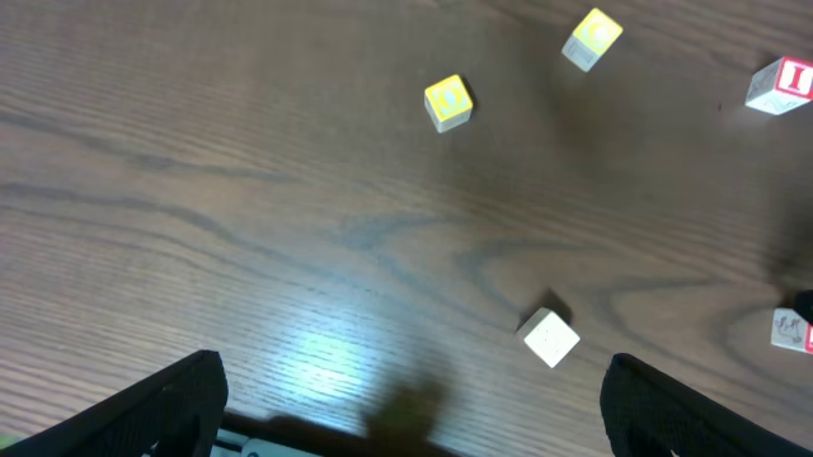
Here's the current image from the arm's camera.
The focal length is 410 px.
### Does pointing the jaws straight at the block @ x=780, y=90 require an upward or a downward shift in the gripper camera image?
up

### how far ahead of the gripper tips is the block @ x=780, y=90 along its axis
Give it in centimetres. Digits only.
26

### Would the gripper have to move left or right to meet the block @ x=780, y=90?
right

